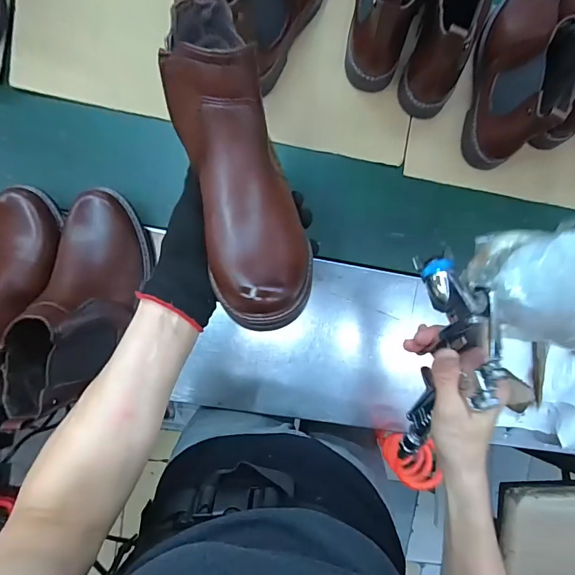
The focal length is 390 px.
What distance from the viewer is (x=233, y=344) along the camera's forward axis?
56.6cm

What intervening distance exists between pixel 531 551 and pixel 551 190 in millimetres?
710

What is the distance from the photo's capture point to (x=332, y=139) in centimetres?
58.4

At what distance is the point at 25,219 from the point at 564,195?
29.32 inches

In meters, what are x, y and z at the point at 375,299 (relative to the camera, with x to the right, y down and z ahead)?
(0.130, 0.018, 0.553)

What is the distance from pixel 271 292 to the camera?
0.31m

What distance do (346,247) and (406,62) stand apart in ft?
0.84

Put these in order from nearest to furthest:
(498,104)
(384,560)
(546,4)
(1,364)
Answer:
1. (384,560)
2. (1,364)
3. (498,104)
4. (546,4)

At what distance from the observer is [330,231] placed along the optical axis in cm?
59.7

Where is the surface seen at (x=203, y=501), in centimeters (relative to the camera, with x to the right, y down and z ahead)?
(-7.5, 19.5, 34.7)

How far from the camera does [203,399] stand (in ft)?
1.86

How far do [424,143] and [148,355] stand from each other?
18.45 inches

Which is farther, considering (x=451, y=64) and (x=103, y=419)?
(x=451, y=64)

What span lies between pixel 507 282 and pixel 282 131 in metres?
0.41

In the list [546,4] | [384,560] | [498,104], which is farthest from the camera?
[546,4]

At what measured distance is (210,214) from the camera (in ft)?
1.08

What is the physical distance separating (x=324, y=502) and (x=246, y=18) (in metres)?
0.51

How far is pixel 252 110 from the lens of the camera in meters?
0.31

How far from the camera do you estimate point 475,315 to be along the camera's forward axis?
10.69 inches

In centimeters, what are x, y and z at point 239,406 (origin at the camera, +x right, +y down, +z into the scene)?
(-6.4, 17.0, 55.0)

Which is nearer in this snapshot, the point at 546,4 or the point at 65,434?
the point at 65,434

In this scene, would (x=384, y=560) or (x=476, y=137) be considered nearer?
(x=384, y=560)

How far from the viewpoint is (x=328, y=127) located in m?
0.58
